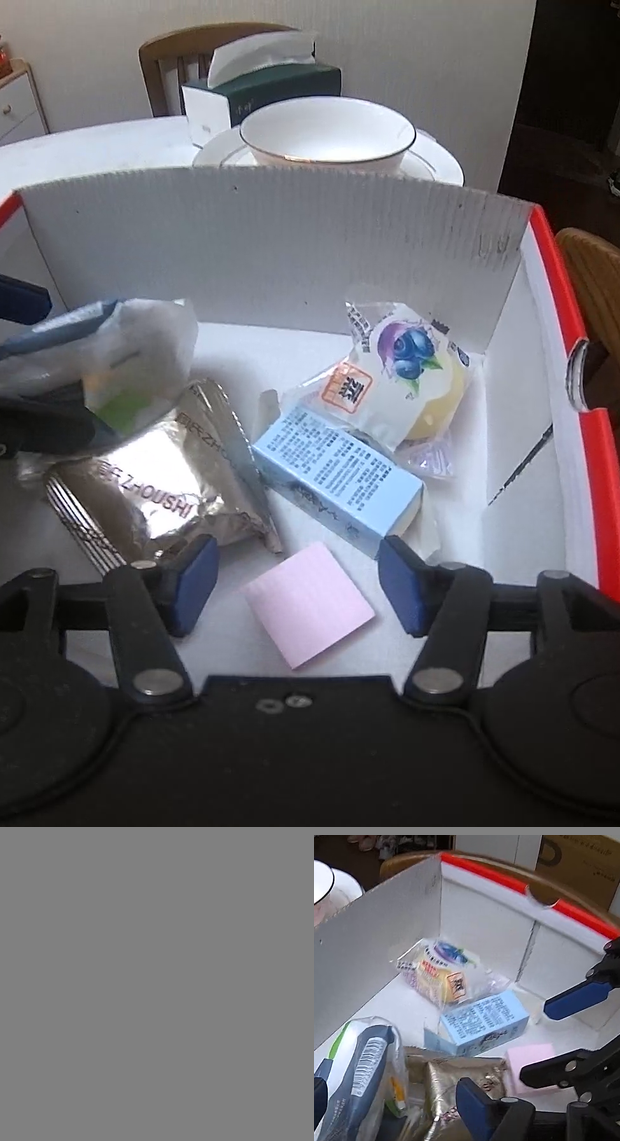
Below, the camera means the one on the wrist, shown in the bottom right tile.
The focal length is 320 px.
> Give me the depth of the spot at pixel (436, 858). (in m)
Roughly 0.276m.
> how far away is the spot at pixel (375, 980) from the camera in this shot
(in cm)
Maybe 28.4cm.
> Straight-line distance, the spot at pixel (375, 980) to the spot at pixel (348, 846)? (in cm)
Close to 222.5cm.
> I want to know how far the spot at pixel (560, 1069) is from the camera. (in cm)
17.9cm.
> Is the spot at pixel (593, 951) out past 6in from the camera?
yes
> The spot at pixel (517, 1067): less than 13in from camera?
yes
